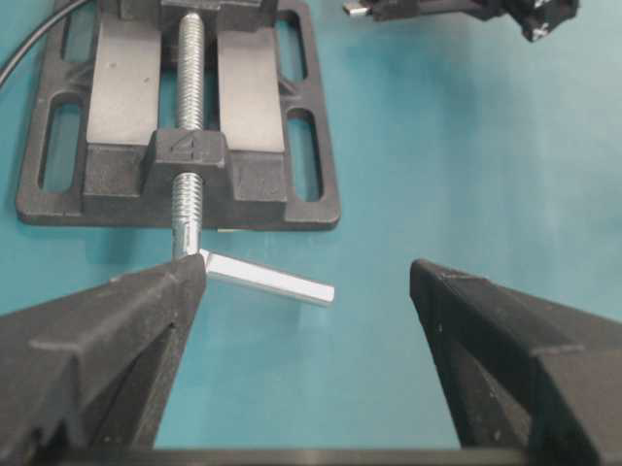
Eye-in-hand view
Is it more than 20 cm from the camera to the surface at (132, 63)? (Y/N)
Y
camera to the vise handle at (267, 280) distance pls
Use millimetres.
roughly 271 mm
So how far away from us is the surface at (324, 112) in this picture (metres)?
roughly 0.377 m
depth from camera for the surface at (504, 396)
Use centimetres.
roughly 13.0 cm
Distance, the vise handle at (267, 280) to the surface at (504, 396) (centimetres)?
roughly 15.3 cm
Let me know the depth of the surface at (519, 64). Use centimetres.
roughly 44.9 cm
